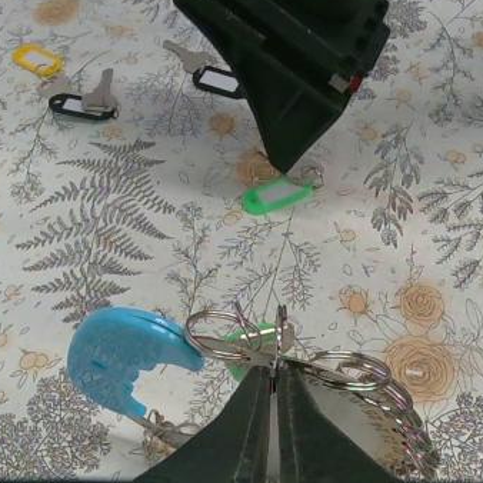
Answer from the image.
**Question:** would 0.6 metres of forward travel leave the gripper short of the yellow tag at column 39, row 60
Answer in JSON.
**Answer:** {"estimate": false}

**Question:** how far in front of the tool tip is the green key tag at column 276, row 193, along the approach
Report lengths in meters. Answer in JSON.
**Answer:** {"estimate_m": 0.212}

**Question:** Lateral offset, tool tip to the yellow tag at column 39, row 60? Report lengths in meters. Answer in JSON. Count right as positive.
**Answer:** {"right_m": -0.192}

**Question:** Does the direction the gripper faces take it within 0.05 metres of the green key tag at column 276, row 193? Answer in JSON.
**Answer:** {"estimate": false}

